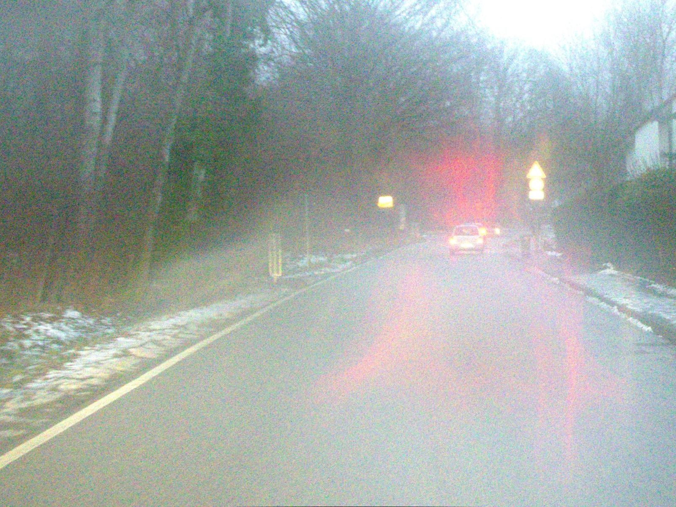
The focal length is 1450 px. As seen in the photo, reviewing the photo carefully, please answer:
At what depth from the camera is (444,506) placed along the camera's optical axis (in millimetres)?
7917

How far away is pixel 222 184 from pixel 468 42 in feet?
27.6

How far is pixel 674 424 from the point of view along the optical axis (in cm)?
1110

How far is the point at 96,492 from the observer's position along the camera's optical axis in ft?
27.2

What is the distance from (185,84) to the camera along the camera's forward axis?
3243cm

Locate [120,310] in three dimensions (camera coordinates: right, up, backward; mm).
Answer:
(-4261, -1100, -28324)

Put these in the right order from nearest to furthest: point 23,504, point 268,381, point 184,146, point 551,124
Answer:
point 23,504, point 268,381, point 184,146, point 551,124

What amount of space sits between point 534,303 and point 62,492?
58.3 meters

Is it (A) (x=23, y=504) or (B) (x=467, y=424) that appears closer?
(A) (x=23, y=504)

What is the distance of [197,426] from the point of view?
10.8 metres

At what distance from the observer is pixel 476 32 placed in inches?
1218

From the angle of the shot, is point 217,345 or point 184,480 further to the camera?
point 217,345

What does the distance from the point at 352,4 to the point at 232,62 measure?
6.94 meters

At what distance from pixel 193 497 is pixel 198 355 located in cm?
853

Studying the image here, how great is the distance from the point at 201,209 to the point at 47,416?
24.8 m

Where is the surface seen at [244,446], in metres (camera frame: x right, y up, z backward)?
(-0.63, -1.29, -9.77)

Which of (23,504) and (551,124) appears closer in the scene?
(23,504)

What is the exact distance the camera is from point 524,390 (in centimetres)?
1326

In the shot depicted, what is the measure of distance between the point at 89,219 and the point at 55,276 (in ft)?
10.7

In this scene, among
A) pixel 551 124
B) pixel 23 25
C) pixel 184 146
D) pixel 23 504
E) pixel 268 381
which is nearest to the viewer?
pixel 23 504

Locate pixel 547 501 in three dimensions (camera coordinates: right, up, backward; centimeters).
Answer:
(116, -136, -801)

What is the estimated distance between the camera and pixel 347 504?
26.0ft

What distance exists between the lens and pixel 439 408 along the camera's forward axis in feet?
39.3
